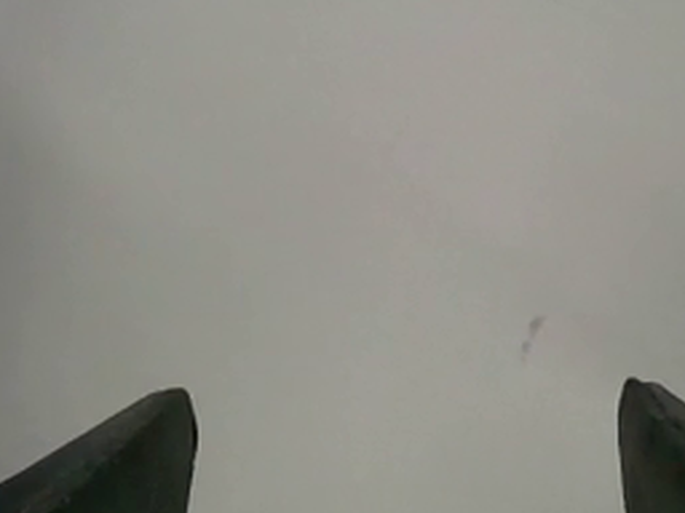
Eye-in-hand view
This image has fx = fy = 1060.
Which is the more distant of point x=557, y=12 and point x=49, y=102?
point x=49, y=102
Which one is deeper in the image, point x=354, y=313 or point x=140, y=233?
point x=140, y=233
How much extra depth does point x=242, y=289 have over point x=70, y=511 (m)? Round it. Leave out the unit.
0.26
